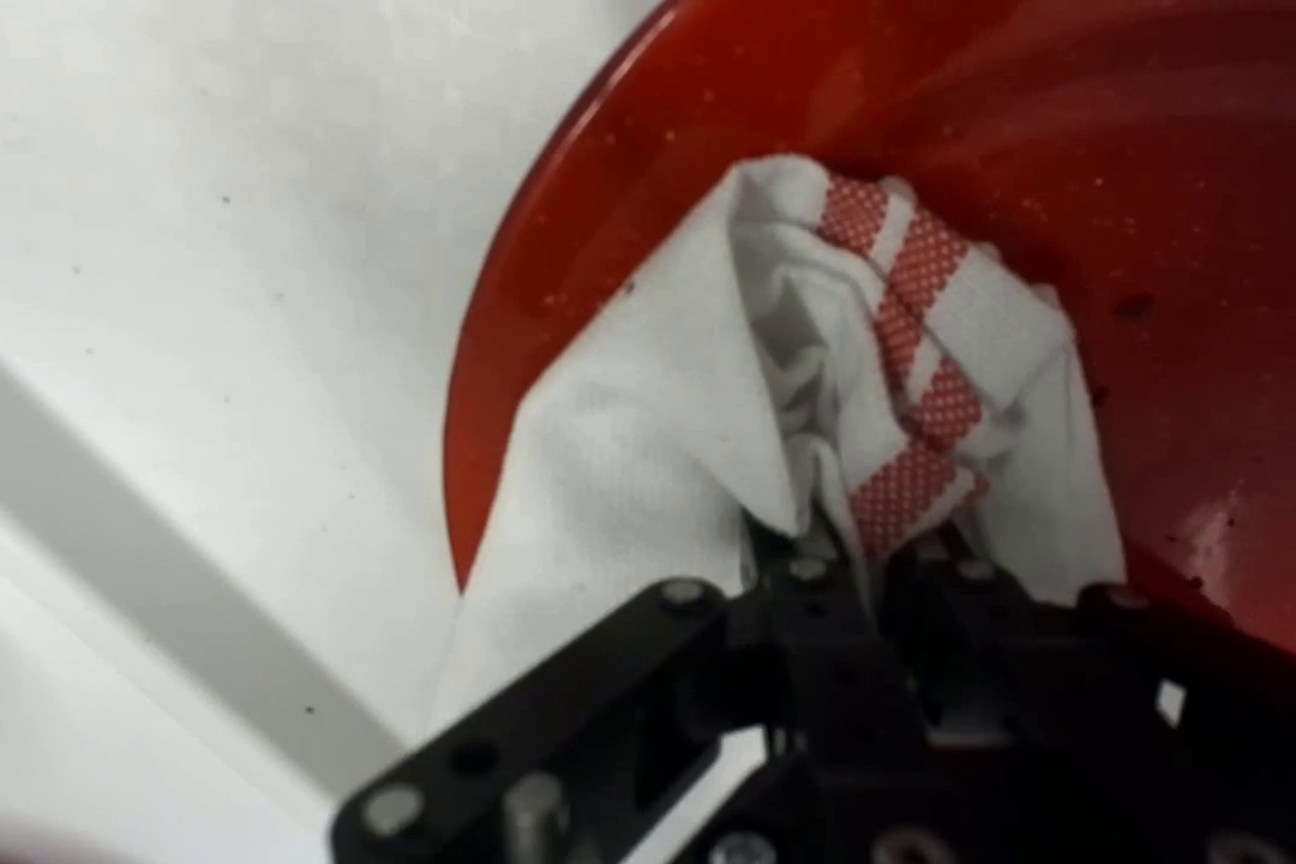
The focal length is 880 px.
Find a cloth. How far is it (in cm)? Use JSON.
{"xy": [820, 364], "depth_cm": 14.6}
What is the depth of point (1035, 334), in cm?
14.7
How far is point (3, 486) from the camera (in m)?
0.185
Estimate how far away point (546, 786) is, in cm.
8.9
